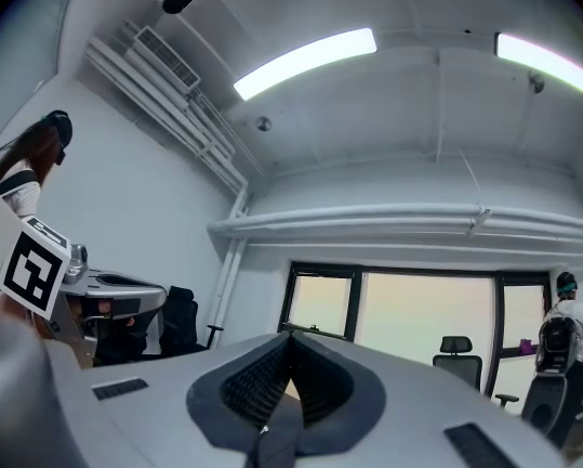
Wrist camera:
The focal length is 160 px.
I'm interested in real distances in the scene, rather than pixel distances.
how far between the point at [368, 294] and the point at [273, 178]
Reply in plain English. The vector from the point at [368, 294] to the point at [273, 178] has a length of 7.1 ft.
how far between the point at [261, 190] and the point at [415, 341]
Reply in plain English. The vector from the point at [261, 190] to the point at [415, 341] has a length of 9.3 ft.
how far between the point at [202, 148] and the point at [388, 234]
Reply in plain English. The vector from the point at [202, 148] to the point at [388, 234] has a length of 7.6 ft.
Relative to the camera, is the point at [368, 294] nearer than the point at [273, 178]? yes
